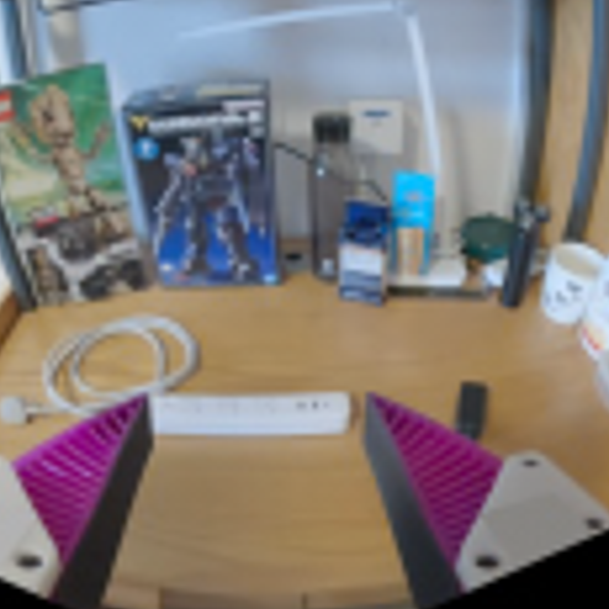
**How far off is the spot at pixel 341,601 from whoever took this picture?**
Around 14.3 in.

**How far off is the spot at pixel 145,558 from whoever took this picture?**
Around 14.9 in.

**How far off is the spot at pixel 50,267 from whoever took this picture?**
Around 25.7 in.

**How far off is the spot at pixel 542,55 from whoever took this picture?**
Around 23.8 in.

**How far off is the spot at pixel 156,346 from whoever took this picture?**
Around 23.9 in.

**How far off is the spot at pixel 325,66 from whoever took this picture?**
Around 26.5 in.

